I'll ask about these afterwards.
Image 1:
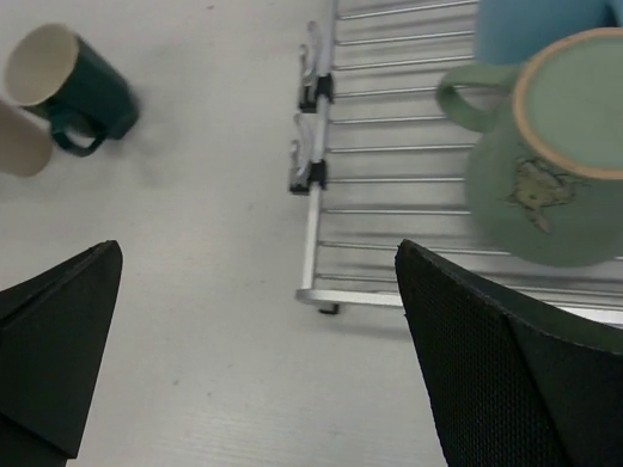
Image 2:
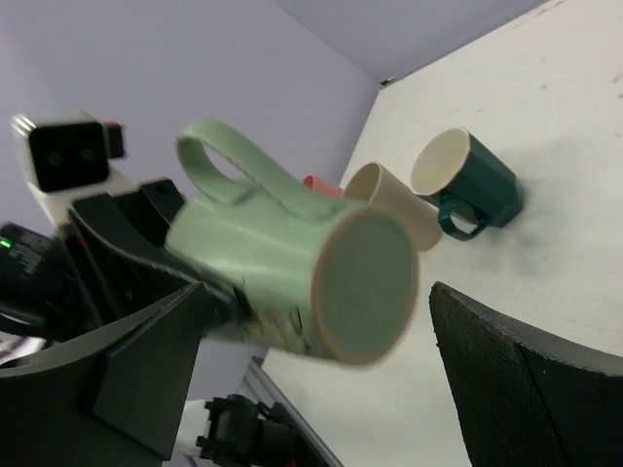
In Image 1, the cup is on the left.
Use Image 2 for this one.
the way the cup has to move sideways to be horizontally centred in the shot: left.
